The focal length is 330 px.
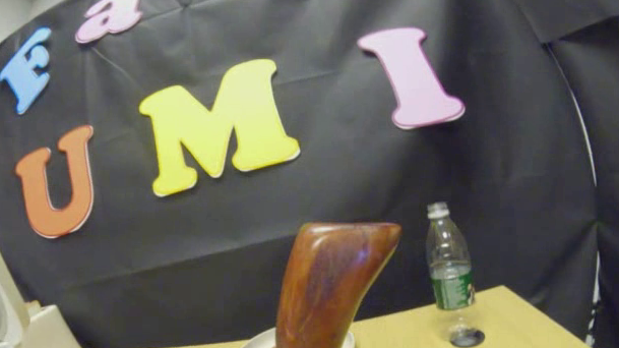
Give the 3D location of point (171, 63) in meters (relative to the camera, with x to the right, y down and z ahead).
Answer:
(-0.348, -0.347, 0.758)

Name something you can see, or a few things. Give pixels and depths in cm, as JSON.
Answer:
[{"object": "bottle", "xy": [448, 269], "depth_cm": 39.2}]

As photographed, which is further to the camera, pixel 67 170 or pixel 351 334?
pixel 67 170

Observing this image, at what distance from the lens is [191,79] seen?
29.51 inches

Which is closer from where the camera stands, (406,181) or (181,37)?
(406,181)

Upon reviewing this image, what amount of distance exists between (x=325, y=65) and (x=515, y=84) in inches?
17.76

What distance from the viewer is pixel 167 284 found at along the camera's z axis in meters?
0.672

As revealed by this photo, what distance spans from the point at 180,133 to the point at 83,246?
41.0 cm

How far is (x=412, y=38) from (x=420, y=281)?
0.629m

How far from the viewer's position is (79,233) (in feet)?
2.227

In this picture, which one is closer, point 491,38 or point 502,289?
point 502,289

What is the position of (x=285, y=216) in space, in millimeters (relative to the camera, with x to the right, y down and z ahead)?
(-50, 98, 670)

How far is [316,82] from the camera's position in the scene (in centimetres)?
71.0

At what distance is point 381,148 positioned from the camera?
2.178ft

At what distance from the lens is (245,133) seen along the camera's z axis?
712mm

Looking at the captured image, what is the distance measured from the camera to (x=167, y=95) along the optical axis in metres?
0.749

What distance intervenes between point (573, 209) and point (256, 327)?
2.722ft

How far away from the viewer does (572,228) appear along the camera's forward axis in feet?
1.960
